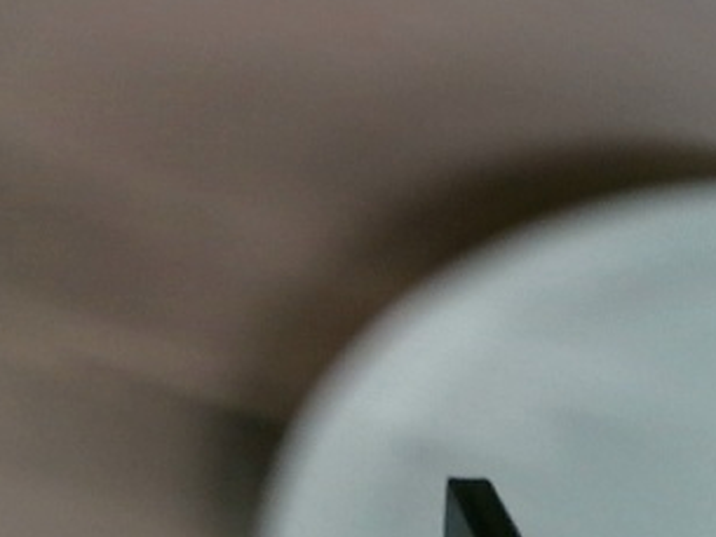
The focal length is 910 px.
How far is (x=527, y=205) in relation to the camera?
212 millimetres

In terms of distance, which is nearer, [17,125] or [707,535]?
[17,125]

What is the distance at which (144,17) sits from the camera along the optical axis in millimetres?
189

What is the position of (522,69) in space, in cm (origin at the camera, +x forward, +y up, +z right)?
(19.9, 4.3, 3.5)

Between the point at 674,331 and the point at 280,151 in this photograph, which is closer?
the point at 280,151

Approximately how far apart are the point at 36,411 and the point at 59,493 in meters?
0.03

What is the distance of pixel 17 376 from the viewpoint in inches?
8.77

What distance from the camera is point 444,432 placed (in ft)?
0.76

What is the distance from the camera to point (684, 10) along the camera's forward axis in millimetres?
196

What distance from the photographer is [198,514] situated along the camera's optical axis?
24.2cm

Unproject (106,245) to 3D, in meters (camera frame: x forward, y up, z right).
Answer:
(0.210, 0.005, -0.059)

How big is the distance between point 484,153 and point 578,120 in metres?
0.02

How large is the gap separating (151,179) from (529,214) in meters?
0.09

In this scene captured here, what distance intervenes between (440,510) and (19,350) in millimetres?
113

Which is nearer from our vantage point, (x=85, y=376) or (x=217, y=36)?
(x=217, y=36)

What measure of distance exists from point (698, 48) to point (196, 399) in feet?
0.46

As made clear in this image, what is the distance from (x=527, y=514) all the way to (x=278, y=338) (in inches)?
3.09

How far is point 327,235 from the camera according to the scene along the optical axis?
0.21m

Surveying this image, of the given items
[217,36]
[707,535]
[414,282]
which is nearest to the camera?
[217,36]

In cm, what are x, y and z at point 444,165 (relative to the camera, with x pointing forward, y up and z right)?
(20.7, 2.3, 1.9)

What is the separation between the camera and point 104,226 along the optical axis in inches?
8.19

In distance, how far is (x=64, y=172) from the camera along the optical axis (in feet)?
0.66

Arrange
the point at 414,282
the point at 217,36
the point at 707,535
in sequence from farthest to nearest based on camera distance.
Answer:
the point at 707,535
the point at 414,282
the point at 217,36
